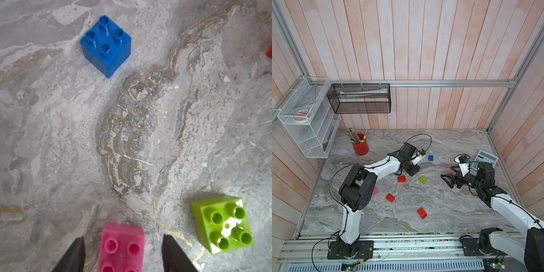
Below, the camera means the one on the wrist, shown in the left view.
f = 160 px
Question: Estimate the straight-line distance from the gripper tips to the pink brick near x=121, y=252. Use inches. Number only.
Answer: 1.2

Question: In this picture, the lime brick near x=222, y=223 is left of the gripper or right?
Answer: right

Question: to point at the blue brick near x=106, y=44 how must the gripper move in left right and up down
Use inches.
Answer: 0.5 left, then 3.9 up

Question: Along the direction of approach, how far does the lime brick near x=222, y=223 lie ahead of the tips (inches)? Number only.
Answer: 0.8

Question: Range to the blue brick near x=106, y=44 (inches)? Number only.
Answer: 5.2

